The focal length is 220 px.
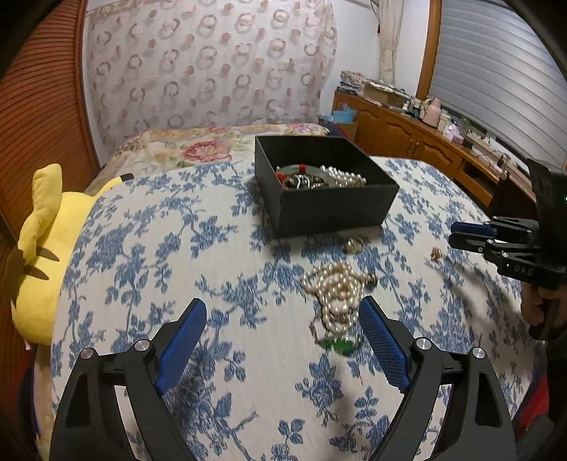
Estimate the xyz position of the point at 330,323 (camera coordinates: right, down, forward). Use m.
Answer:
(0.035, 0.061, 0.152)

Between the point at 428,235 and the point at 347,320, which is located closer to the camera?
the point at 347,320

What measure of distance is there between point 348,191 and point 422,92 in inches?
82.97

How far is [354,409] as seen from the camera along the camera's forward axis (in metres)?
0.109

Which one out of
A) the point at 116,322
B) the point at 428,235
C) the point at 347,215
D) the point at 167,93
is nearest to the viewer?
the point at 116,322

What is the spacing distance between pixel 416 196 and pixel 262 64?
78.08 inches

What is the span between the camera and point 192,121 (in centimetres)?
166.9

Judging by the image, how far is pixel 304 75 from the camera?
1.653 metres

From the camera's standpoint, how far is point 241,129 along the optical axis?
1.207 m

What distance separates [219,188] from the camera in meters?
0.262

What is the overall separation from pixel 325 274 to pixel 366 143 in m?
1.907

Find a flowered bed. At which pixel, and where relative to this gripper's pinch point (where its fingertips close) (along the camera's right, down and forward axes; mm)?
[198,149], offset (-439, -516, 876)

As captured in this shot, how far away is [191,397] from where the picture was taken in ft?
0.348

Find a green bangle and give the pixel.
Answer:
(301, 169)

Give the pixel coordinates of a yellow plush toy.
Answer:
[42,248]

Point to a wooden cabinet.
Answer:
(425,138)

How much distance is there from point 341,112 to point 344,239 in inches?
75.09

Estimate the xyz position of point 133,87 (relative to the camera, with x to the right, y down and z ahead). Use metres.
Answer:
(-1.305, -1.341, 1.194)

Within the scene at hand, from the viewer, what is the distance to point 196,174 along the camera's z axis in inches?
11.09

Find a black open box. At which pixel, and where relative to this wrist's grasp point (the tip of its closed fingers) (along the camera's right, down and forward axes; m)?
(329, 209), offset (0.043, -0.064, 0.065)

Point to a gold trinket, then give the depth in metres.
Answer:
(356, 243), 0.215 metres

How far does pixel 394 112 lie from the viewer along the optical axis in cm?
134.1

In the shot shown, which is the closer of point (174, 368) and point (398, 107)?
point (174, 368)
